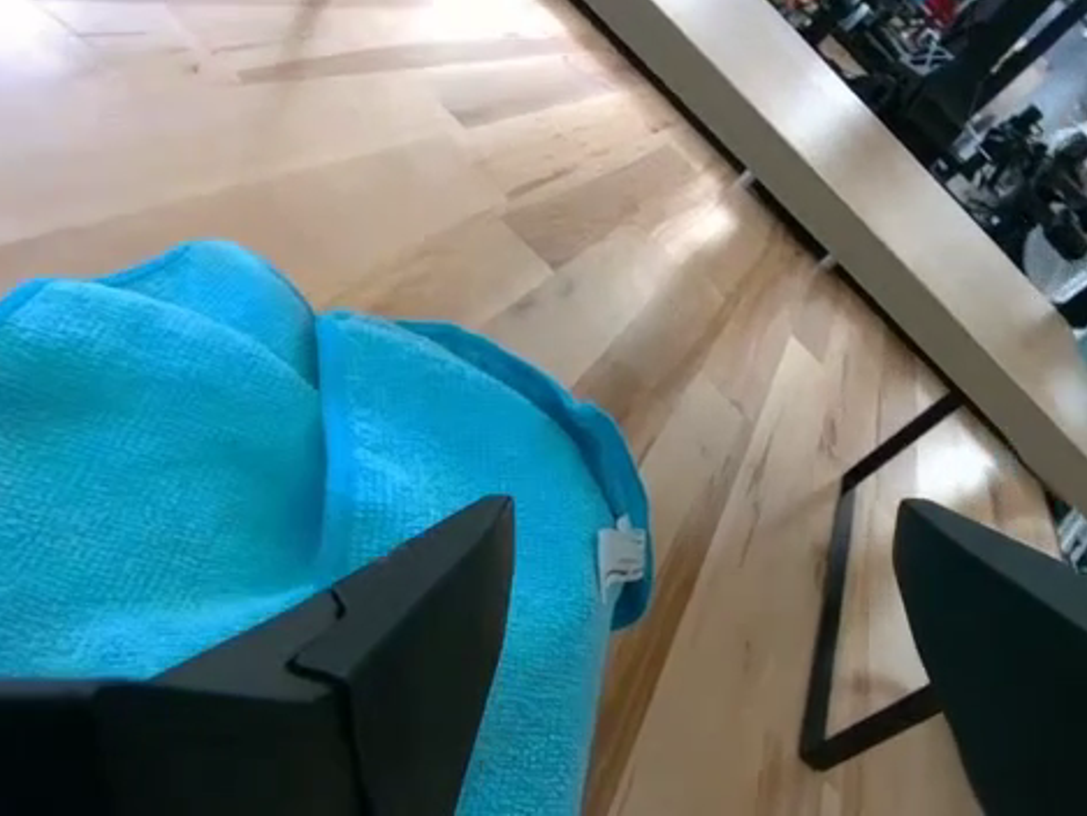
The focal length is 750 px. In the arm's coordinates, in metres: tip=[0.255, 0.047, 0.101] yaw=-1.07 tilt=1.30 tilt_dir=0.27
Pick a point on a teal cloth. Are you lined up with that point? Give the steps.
Teal cloth: pixel (184, 513)
Where the gripper would land if it went straight down: (354, 810)
Gap right in the image: about -0.064 m
Gap up in the image: about 0.043 m
Image right, in the arm's axes = (cos(yaw), sin(yaw)) = (cos(-1.07), sin(-1.07)) = (0.480, -0.877)
Image up, in the arm's axes = (-sin(yaw), cos(yaw)) = (0.877, 0.480)
Move = gap right * image right + gap up * image up = -0.064 * (0.480, -0.877) + 0.043 * (0.877, 0.480) = (0.007, 0.077) m
Target = tip + move = (0.255, 0.047) + (0.007, 0.077) = (0.262, 0.124) m
Distance to move = sqrt(0.007^2 + 0.077^2) = 0.077 m
Lined up (within 0.02 m)? 0.077 >= 0.02, so no
